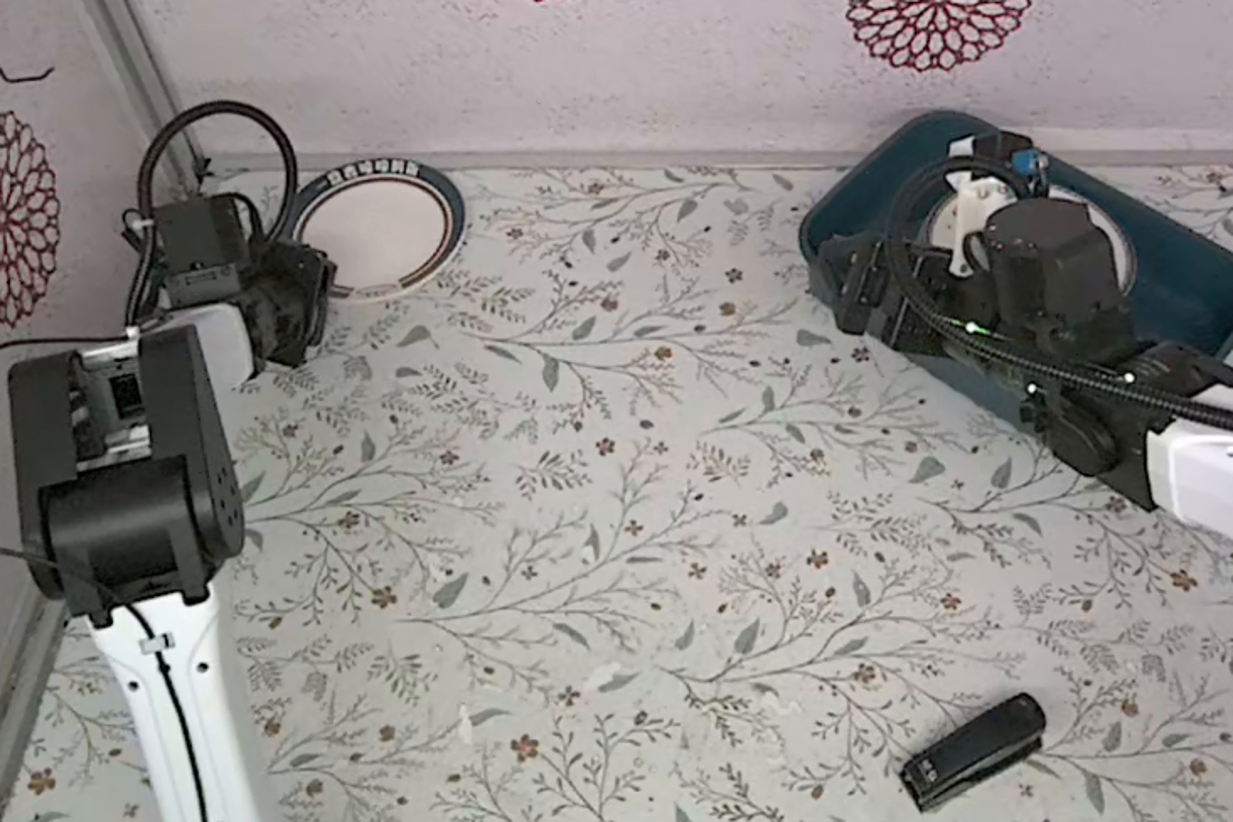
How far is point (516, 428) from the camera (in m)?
1.047
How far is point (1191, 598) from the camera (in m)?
0.954
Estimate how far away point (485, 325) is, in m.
1.119
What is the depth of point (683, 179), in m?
1.237
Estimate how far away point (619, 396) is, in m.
1.068
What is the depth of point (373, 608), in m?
0.943
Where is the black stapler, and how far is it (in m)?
(1019, 721), 0.848 m
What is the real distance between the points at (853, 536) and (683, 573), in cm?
13.7
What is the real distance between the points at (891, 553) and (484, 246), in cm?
48.4
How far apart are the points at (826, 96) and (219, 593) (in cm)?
78.1
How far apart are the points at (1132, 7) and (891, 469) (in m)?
0.497
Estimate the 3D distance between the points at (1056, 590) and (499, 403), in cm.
47.5
